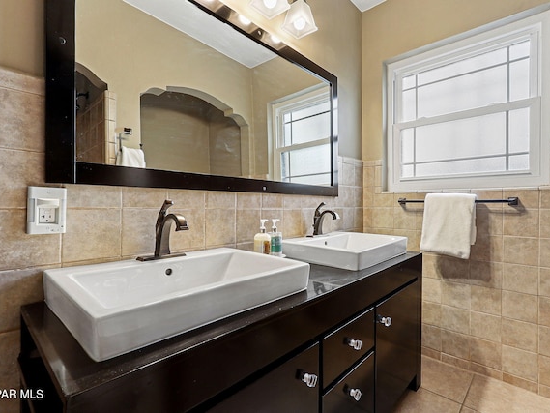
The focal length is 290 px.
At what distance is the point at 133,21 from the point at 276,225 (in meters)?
0.99

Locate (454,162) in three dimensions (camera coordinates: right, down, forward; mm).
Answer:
(1172, -283, 1863)

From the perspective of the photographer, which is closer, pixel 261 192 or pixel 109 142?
pixel 109 142

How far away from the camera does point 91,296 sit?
0.61 metres

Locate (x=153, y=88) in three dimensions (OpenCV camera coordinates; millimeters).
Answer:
(-431, -419, 1055)

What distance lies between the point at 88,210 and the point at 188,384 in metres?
0.62

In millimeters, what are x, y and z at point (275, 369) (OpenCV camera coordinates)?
(1, 398, 713)

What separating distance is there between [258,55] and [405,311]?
1406 mm

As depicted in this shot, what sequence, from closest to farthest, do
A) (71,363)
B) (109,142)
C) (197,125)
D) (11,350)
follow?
(71,363), (11,350), (109,142), (197,125)

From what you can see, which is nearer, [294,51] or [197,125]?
[197,125]

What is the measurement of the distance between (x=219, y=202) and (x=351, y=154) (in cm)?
118

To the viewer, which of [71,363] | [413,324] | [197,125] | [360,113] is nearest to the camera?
[71,363]

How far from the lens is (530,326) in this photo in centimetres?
153

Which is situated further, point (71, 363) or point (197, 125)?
point (197, 125)

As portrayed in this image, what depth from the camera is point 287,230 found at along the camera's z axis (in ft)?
5.07

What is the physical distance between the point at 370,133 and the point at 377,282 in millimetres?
1361

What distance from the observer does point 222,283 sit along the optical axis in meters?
0.66

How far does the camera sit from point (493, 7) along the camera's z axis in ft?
5.35

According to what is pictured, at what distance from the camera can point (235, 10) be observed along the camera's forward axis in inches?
52.3

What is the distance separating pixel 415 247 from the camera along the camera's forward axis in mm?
1933

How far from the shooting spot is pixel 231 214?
4.16 feet

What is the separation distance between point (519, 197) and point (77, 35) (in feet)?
6.76

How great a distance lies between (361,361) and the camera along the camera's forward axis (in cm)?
105
